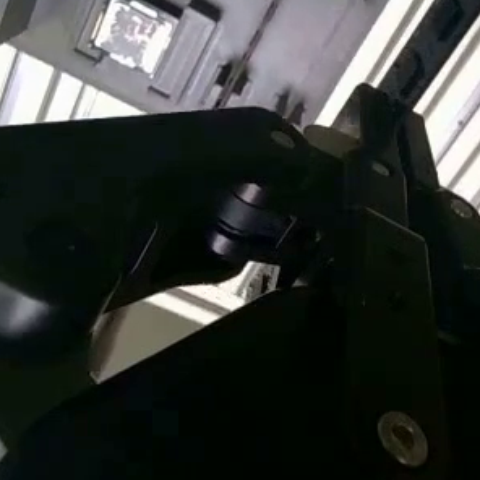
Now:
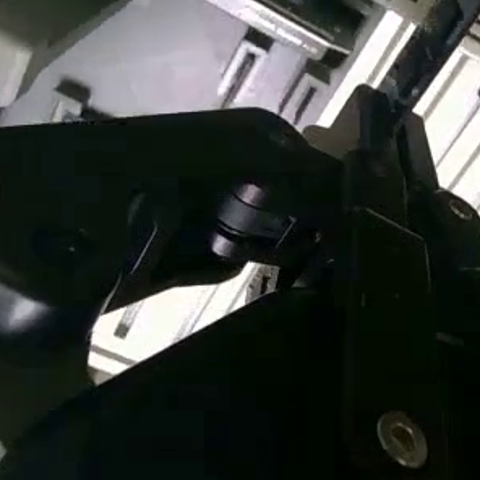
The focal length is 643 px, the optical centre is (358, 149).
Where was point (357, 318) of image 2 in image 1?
on the gripper
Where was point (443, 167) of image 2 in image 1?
out of view
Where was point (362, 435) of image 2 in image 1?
on the gripper
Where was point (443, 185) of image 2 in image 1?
out of view
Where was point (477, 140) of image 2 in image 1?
out of view
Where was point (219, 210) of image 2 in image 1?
on the gripper
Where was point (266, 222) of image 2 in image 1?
on the gripper
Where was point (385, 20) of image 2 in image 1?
out of view
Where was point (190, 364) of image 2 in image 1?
on the gripper
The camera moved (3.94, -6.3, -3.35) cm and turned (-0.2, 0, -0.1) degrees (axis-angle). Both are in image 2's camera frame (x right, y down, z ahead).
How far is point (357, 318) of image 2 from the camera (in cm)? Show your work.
Match in image 1: it moves with the camera, so can't triangulate
Depth by eye ≈ 7.6 cm
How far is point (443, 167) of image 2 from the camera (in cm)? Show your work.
Match in image 1: out of view, so can't triangulate
Depth by eye ≈ 38.9 cm
